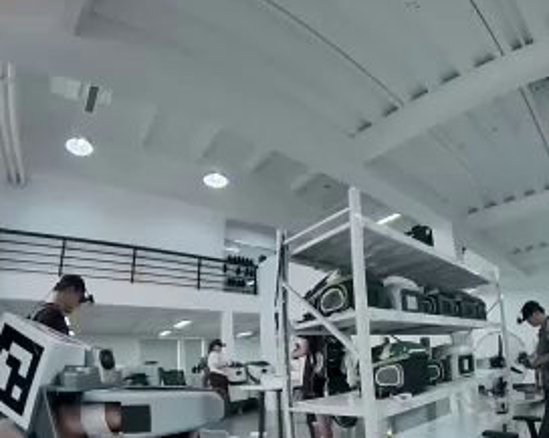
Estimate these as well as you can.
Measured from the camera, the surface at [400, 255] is 169 centimetres away.
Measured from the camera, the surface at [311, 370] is 333 centimetres away.
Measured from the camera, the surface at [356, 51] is 178 centimetres away.
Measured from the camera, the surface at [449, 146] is 234 centimetres away.
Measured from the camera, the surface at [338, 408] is 112 centimetres away.
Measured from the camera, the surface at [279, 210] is 543 centimetres away.
